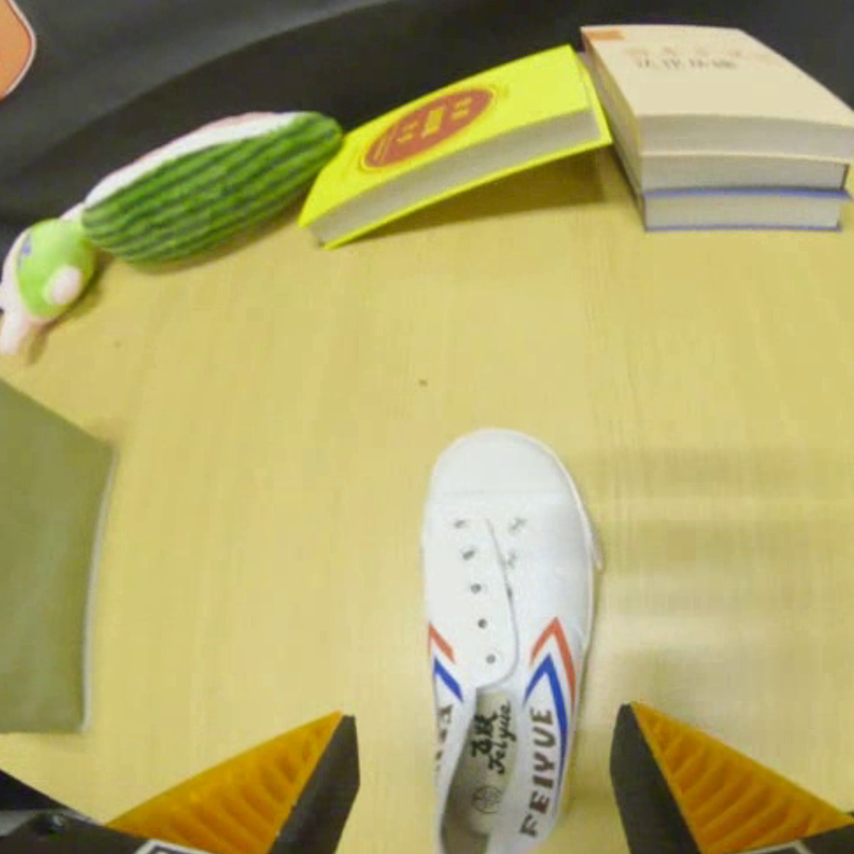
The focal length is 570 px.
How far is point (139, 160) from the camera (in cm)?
37.3
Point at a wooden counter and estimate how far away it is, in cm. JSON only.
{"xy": [788, 524], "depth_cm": 28.3}
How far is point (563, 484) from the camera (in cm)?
27.8
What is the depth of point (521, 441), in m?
0.29
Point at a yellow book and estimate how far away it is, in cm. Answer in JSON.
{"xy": [457, 141], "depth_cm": 33.4}
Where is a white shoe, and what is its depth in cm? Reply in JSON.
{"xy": [506, 629], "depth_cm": 24.7}
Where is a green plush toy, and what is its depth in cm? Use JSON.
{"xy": [176, 202], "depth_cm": 38.6}
